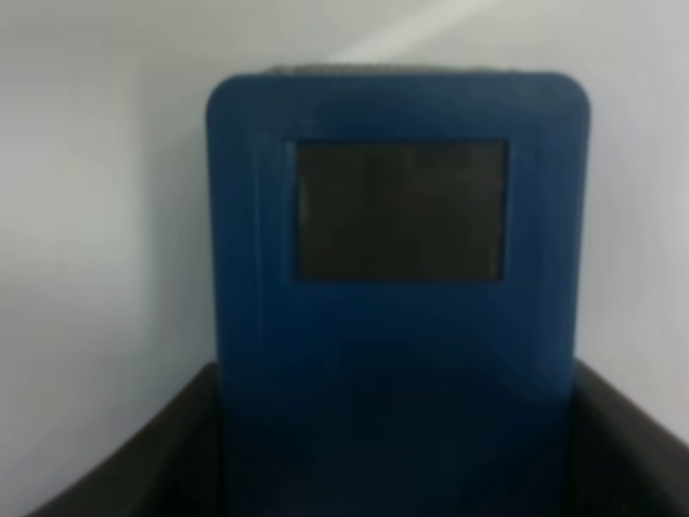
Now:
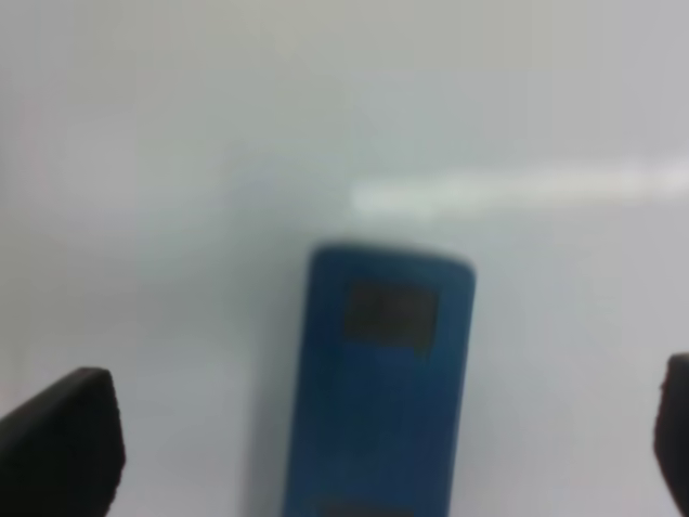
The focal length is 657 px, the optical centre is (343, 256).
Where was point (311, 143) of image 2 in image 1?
out of view
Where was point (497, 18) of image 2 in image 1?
out of view
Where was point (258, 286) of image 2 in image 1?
out of view
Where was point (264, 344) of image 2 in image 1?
out of view
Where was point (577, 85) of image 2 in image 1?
out of view
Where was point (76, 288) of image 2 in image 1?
out of view
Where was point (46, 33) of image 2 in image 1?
out of view
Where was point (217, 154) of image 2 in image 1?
out of view
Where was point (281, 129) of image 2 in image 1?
out of view
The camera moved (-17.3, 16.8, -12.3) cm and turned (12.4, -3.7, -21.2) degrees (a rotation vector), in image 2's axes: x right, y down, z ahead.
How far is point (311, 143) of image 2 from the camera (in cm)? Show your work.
Same point in image 1: out of view, so can't triangulate
Estimated depth ~ 18.8 cm
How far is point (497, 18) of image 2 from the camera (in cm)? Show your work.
Same point in image 1: out of view, so can't triangulate
Estimated depth ~ 18.2 cm
